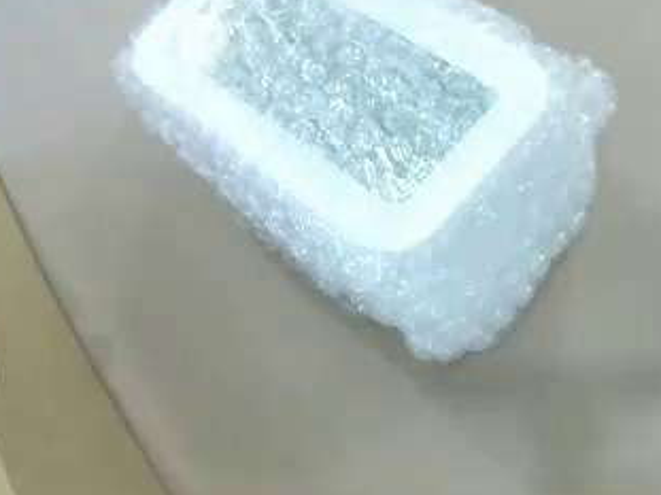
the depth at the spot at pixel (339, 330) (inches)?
10.3 inches
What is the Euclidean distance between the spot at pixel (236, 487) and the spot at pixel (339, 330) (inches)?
2.6 inches
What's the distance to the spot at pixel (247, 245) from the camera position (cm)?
28.0 centimetres
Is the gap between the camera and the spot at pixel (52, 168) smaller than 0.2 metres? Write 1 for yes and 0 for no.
0
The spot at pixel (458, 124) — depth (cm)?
19.4 centimetres
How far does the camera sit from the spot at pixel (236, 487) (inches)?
10.2 inches
